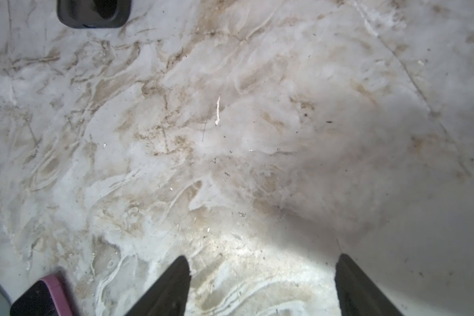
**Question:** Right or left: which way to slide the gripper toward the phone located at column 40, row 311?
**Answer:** left

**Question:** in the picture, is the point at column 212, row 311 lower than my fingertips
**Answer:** yes

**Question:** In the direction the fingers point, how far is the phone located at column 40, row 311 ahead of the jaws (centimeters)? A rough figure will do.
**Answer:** roughly 4 cm

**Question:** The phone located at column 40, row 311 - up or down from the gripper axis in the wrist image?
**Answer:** down

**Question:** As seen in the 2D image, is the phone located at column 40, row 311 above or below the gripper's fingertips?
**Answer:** below

